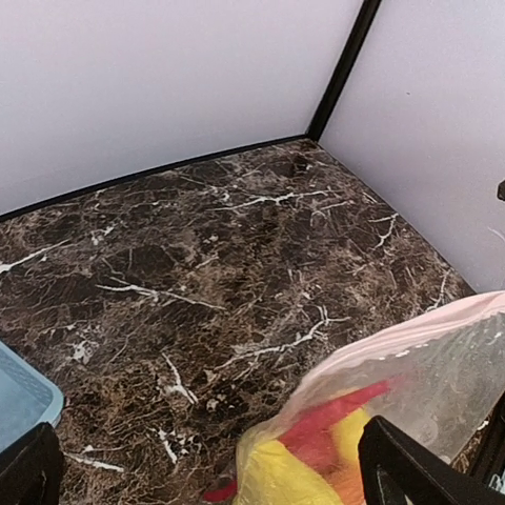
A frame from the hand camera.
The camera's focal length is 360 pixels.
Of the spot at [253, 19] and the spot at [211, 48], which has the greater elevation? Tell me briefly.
It's the spot at [253, 19].
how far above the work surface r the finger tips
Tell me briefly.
I'd estimate 284 mm.
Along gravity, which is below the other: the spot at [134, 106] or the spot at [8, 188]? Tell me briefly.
It's the spot at [8, 188].
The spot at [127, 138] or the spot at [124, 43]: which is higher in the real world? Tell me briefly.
It's the spot at [124, 43].
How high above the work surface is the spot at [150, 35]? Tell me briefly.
Its height is 237 mm.
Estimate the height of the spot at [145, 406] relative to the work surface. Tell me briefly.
Its height is 0 mm.
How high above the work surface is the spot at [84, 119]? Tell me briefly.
Its height is 113 mm.
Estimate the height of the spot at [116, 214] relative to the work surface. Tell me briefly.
Its height is 0 mm.
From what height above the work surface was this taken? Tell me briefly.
The camera is at 386 mm.
